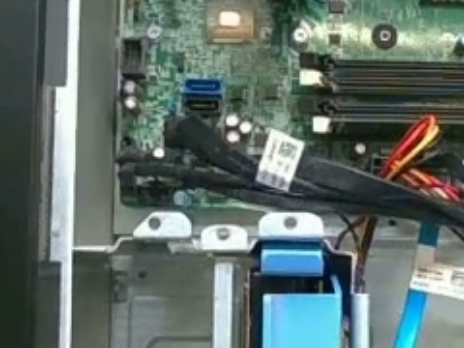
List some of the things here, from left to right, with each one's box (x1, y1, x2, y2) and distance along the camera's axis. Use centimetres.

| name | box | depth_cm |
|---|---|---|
| silver metal bracket | [131, 211, 193, 242] | 20.4 |
| silver metal bracket | [197, 224, 251, 255] | 20.6 |
| silver metal bracket | [257, 213, 325, 242] | 20.6 |

